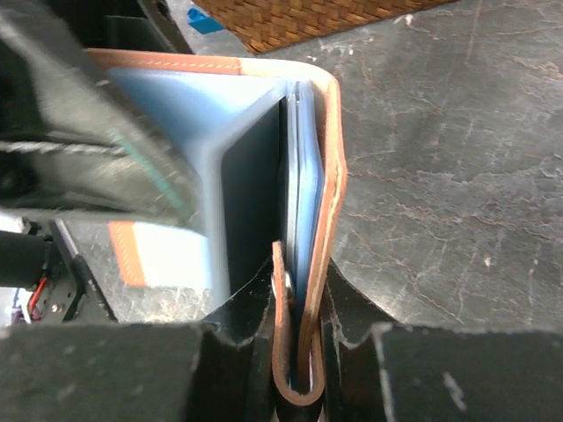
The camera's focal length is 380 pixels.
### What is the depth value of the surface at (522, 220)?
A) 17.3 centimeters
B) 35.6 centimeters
A

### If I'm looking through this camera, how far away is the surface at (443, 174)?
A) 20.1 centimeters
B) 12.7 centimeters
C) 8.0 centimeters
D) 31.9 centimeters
A

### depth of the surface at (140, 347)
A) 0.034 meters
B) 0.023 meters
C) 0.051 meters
A

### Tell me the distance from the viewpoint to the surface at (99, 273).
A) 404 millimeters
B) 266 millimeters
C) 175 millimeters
A

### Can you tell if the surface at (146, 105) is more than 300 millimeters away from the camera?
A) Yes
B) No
B

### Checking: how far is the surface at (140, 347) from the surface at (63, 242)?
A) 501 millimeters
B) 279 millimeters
A

